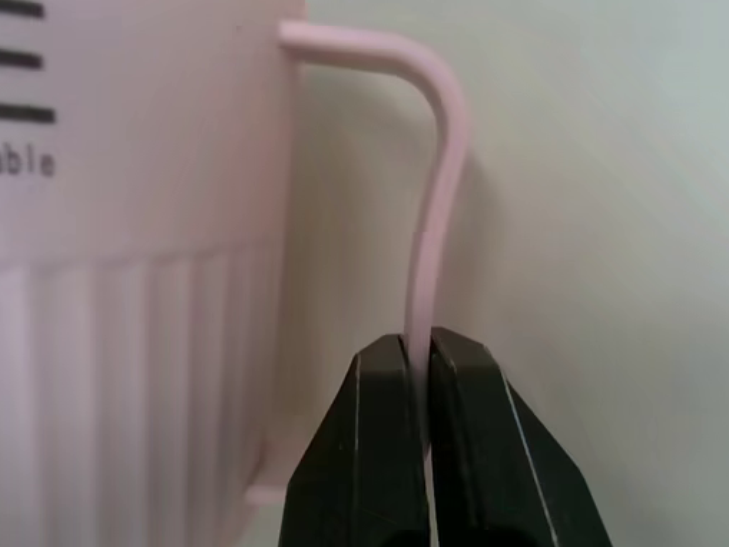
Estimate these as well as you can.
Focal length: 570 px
What is the depth value of pixel (441, 216)? No need to be exact. Around 9 cm.
depth from camera for pixel (110, 274)
No need to be exact. Around 7 cm.
Of pixel (573, 288) and pixel (302, 50), which one is farther from the camera? Pixel (573, 288).
